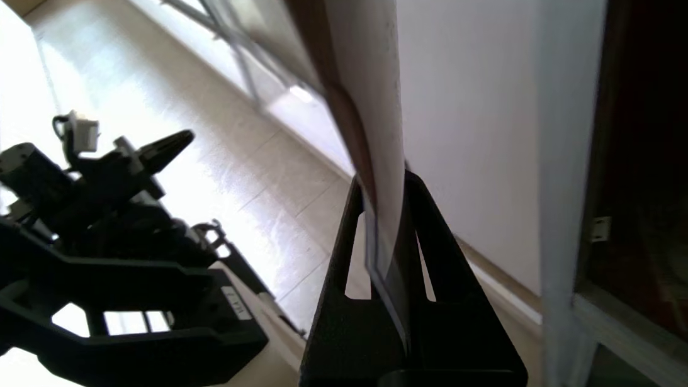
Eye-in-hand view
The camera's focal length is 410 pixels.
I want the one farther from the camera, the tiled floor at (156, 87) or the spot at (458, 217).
tiled floor at (156, 87)

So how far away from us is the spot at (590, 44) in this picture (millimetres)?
181

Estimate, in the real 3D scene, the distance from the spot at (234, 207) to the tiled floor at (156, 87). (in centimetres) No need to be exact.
168

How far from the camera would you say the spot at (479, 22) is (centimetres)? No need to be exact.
55

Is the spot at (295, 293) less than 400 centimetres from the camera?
yes

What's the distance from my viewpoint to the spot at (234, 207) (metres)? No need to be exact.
2.12

